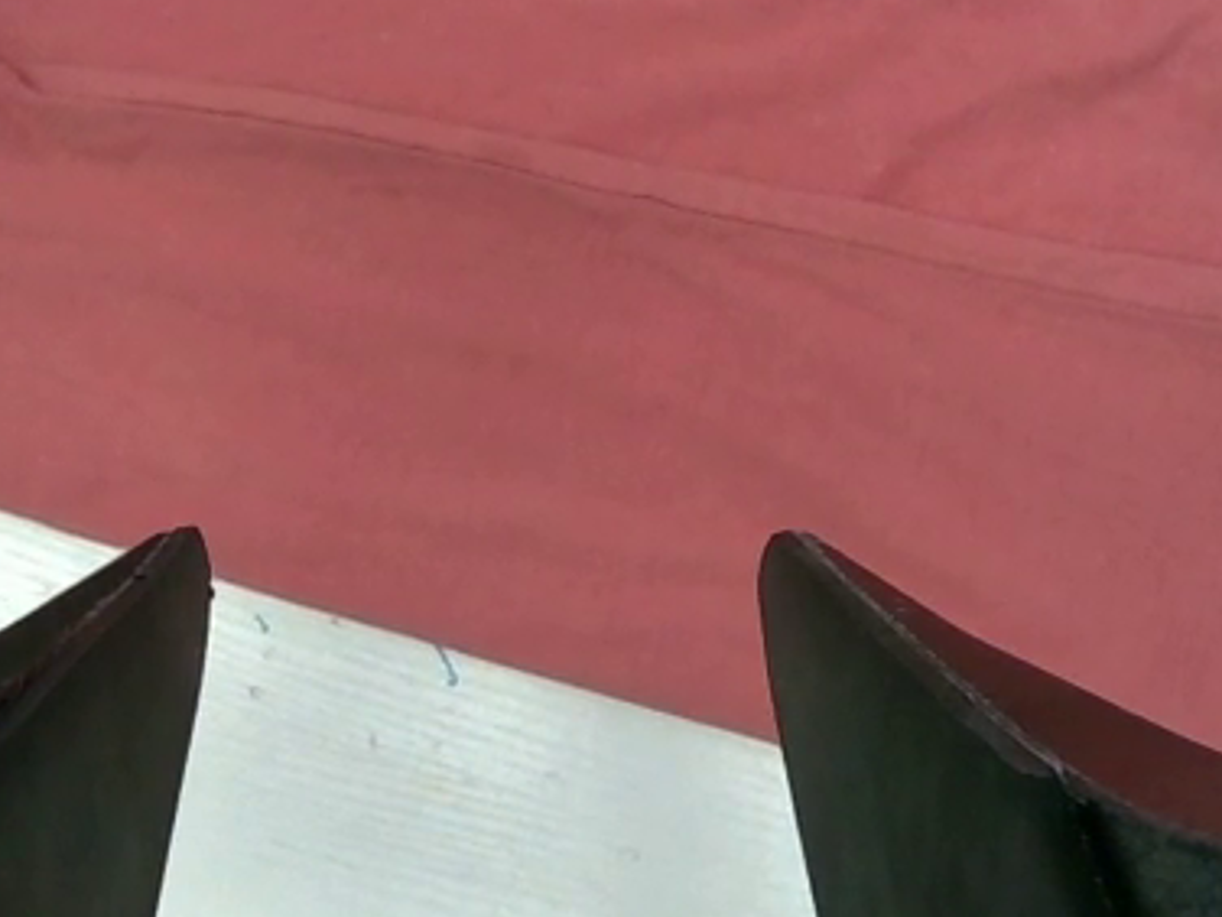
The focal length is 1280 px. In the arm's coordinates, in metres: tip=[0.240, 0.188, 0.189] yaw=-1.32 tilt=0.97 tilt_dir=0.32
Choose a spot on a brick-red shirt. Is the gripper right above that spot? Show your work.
Brick-red shirt: at (726, 4)
Going straight down, the gripper lands at: (565, 542)
Offset right in the image ~ 0.043 m
Offset up in the image ~ 0.135 m
Image right, in the arm's axes = (cos(yaw), sin(yaw)) = (cos(-1.32), sin(-1.32)) = (0.248, -0.969)
Image up, in the arm's axes = (-sin(yaw), cos(yaw)) = (0.969, 0.248)
Move = offset right * image right + offset up * image up = 0.043 * (0.248, -0.969) + 0.135 * (0.969, 0.248) = (0.141, -0.008) m
New position = tip + move = (0.240, 0.188) + (0.141, -0.008) = (0.381, 0.180) m
Distance to move = sqrt(0.141**2 + (-0.008)**2) = 0.141 m
Lined up (within 0.02 m)? 0.141 >= 0.02, so no
